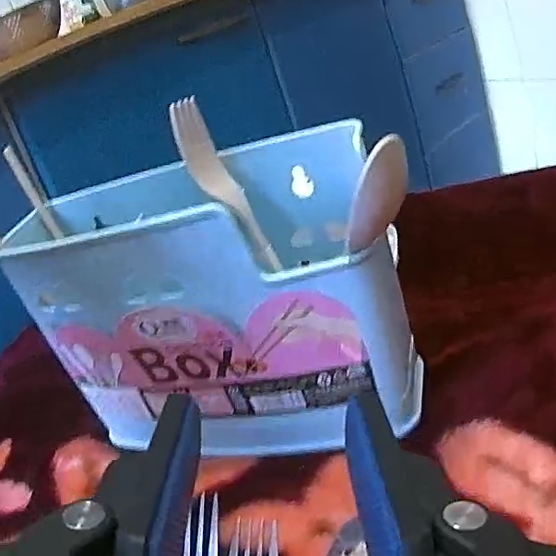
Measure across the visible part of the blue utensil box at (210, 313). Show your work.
Real size: about 15.6 cm
Endpoints: (174, 164), (245, 455)
Size in the image = sqrt((245 - 174)^2 + (455 - 164)^2) = 300 px
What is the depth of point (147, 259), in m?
0.23
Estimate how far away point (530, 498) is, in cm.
20.6
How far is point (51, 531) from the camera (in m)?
0.07
